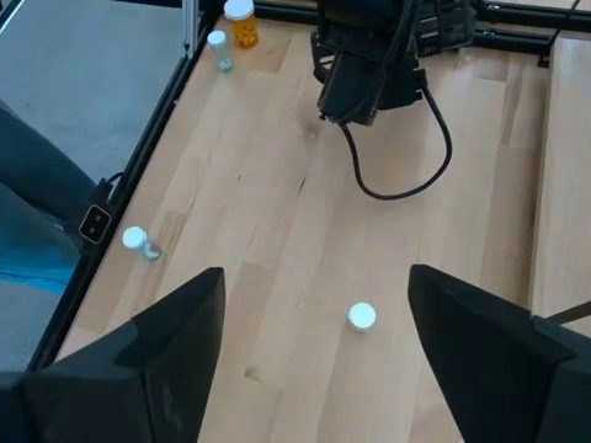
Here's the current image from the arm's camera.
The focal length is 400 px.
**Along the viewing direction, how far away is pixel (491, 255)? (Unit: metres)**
~0.479 metres

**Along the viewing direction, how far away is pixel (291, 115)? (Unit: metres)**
~0.587 metres

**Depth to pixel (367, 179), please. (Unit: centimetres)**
~53.5 centimetres

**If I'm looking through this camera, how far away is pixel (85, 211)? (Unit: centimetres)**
~49.7 centimetres

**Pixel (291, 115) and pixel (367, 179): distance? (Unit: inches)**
~6.0 inches

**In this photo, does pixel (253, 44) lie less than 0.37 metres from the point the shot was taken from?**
no

